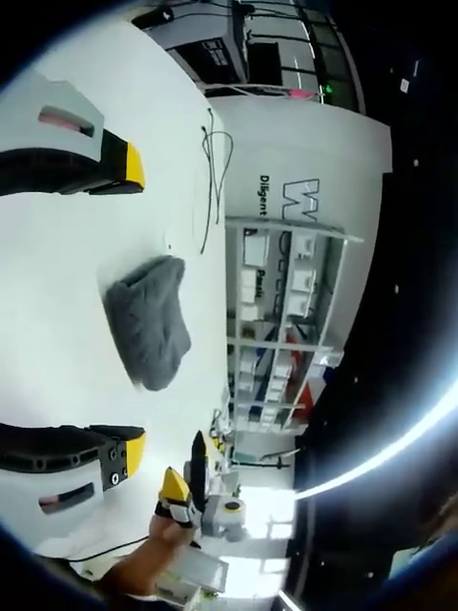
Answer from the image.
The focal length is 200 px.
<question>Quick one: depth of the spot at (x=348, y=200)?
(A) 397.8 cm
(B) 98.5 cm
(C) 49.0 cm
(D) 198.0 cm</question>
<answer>(D)</answer>
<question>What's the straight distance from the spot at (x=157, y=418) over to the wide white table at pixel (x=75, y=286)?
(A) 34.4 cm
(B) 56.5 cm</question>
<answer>(A)</answer>
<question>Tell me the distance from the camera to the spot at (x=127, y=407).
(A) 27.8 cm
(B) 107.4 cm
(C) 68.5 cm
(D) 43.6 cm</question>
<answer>(A)</answer>
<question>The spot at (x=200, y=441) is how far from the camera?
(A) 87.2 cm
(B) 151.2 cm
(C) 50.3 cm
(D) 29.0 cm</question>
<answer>(D)</answer>
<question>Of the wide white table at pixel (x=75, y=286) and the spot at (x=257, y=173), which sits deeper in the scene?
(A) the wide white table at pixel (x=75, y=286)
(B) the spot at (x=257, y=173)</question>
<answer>(B)</answer>
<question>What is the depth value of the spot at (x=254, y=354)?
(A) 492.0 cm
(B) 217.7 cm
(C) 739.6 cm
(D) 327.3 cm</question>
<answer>(D)</answer>
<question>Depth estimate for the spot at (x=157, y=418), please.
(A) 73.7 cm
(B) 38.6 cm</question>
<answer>(B)</answer>
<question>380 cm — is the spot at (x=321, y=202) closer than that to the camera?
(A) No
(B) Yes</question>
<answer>(B)</answer>
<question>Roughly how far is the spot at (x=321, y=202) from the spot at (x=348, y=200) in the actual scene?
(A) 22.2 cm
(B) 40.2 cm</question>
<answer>(B)</answer>
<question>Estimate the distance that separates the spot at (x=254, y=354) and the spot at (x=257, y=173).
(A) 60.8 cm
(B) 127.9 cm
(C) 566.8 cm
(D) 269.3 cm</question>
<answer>(D)</answer>
